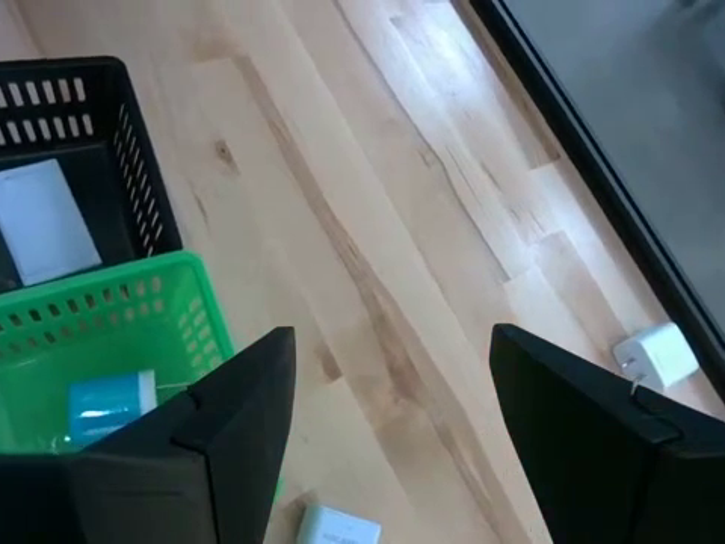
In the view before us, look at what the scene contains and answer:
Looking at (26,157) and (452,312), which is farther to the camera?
(452,312)

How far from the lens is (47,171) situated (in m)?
0.246

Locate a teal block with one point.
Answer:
[112,401]

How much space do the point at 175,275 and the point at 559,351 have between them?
0.182 meters

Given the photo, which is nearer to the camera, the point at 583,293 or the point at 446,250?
the point at 446,250

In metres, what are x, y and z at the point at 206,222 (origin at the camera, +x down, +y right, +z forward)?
(-0.029, -0.091, 0.286)

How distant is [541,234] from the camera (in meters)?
0.380

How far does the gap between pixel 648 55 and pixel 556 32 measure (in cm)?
53.8

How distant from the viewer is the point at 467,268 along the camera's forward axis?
343mm

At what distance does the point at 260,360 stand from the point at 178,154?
244mm

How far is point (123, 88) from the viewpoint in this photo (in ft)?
0.788

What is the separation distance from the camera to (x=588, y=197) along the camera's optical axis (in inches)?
16.29

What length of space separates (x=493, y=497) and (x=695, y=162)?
2309mm

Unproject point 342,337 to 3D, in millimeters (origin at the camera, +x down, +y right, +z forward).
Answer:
(39, -12, 293)

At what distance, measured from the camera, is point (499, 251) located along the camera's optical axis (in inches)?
14.11

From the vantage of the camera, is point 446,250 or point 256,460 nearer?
point 256,460

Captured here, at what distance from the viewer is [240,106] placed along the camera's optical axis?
1.056 feet

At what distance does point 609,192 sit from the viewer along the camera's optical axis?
410 mm

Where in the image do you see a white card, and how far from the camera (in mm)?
(37, 219), 236 mm
